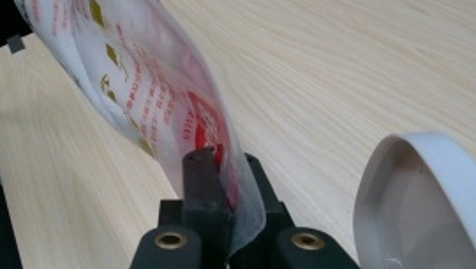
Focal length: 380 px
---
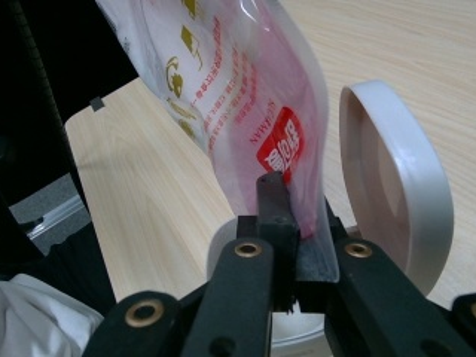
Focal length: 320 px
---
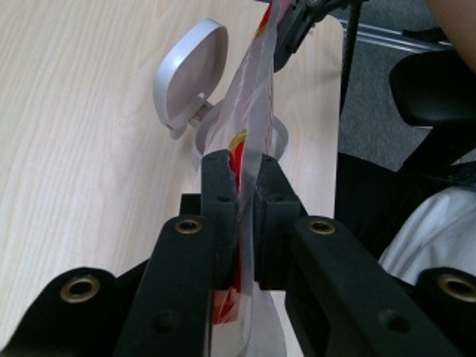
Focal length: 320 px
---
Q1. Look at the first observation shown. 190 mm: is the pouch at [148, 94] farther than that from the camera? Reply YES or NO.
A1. NO

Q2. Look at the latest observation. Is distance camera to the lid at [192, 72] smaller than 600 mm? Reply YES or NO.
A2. YES

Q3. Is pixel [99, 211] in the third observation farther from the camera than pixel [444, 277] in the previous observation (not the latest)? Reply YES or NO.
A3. YES

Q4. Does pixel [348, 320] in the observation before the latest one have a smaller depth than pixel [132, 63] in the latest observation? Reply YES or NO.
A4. YES

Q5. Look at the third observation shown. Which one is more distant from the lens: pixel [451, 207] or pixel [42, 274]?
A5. pixel [451, 207]

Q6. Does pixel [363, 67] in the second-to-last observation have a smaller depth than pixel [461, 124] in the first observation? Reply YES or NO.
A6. NO

